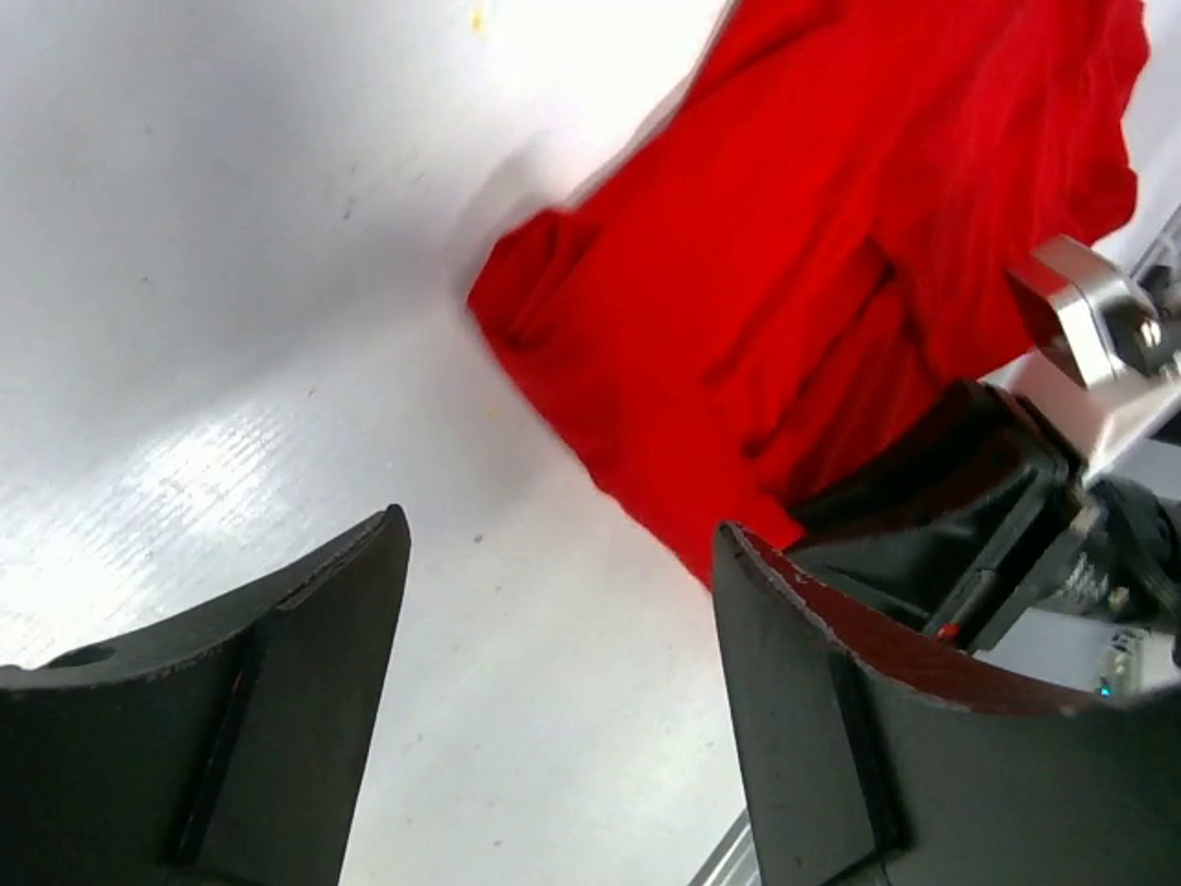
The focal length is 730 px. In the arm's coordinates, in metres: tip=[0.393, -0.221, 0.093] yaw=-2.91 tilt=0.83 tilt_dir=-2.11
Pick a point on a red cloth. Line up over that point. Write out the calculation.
Red cloth: at (727, 327)
Going straight down, the gripper lands at: (398, 434)
Gap right in the picture ≈ 0.130 m
Gap up in the picture ≈ 0.021 m
Picture right, in the arm's axes = (cos(yaw), sin(yaw)) = (cos(-2.91), sin(-2.91)) = (-0.973, -0.230)
Picture up, in the arm's axes = (-sin(yaw), cos(yaw)) = (0.230, -0.973)
Move = gap right × picture right + gap up × picture up = 0.130 × (-0.973, -0.230) + 0.021 × (0.230, -0.973) = (-0.122, -0.050) m
Goal = tip + move = (0.393, -0.221) + (-0.122, -0.050) = (0.271, -0.271) m
Length of the move = √((-0.122)² + (-0.050)²) = 0.132 m
Lined up before moving (within 0.02 m)? 0.132 ≥ 0.02, so no
